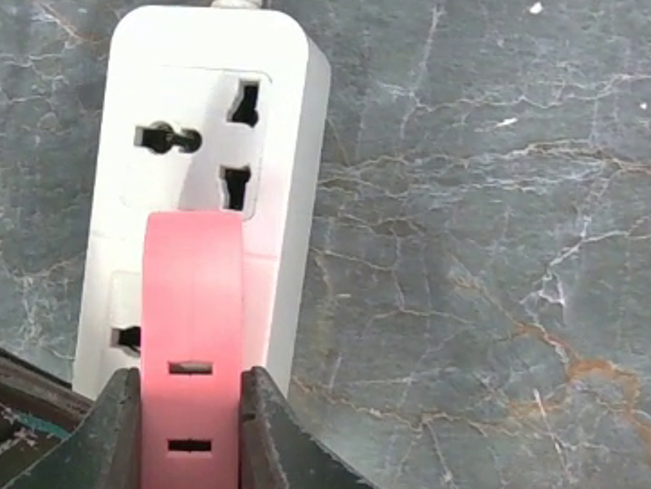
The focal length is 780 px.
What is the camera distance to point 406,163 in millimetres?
204

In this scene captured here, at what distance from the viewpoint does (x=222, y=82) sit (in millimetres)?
181

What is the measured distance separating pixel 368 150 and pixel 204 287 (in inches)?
3.67

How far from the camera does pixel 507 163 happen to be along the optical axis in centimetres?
20.1

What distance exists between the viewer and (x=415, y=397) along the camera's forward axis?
0.668 feet

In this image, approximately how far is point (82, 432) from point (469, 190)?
0.413ft

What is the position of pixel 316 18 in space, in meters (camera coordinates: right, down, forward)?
(-0.003, -0.058, 0.209)

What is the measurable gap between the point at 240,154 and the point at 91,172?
0.202 feet

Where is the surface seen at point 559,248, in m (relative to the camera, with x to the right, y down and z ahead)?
(0.055, 0.001, 0.198)

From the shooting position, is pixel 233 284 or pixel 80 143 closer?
pixel 233 284

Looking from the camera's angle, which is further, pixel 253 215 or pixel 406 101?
pixel 406 101

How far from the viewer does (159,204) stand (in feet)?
0.603

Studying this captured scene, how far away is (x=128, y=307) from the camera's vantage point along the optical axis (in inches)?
7.27

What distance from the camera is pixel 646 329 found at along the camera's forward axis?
19.5cm

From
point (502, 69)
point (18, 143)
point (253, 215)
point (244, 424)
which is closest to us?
point (244, 424)

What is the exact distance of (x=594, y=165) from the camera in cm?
19.8

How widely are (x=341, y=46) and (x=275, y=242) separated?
2.36 inches

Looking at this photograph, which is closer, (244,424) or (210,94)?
(244,424)

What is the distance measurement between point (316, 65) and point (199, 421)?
95 millimetres

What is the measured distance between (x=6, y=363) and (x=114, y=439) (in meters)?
0.063

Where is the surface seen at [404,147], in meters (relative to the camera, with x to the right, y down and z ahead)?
(0.019, -0.024, 0.205)

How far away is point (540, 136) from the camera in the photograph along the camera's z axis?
199 mm

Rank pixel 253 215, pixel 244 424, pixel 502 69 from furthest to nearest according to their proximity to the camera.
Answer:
pixel 502 69, pixel 253 215, pixel 244 424
